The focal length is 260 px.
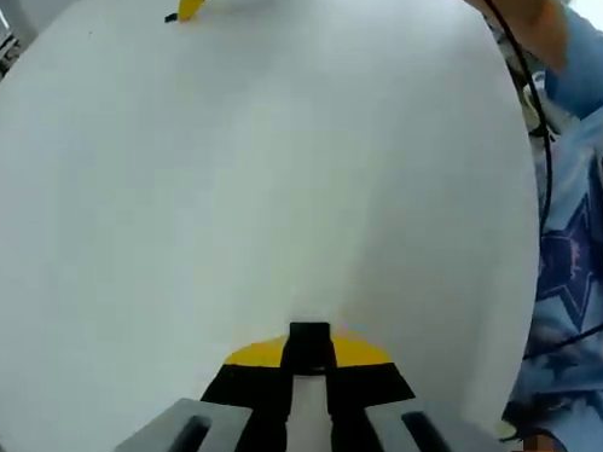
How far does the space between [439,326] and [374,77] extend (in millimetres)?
191

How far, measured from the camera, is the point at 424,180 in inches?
6.10

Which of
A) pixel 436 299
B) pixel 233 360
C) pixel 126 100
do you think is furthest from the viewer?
pixel 126 100

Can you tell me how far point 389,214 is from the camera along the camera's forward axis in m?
0.15

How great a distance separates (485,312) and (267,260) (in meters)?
0.15

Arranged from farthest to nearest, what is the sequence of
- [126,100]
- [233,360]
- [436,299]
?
[126,100] → [436,299] → [233,360]

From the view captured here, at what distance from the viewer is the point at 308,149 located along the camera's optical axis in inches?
6.17

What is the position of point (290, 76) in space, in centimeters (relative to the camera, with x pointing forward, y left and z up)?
(17.5, 0.8, 11.6)

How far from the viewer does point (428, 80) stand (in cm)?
18.5

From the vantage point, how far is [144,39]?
0.19 metres

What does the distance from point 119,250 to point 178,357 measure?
76 mm

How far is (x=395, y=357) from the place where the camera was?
125 millimetres

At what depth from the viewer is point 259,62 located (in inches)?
7.04

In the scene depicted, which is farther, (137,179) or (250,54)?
(250,54)

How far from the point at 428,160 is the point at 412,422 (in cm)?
16.1

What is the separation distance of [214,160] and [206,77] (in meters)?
0.08

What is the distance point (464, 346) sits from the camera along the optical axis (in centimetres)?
12.6

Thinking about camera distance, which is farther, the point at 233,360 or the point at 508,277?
the point at 508,277

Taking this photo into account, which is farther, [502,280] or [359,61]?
[359,61]

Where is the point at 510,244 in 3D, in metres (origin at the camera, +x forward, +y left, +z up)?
(0.146, -0.159, -0.015)

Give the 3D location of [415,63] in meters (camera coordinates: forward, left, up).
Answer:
(0.191, -0.109, 0.155)

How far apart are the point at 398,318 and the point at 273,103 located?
6.37 inches

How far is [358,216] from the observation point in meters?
0.15
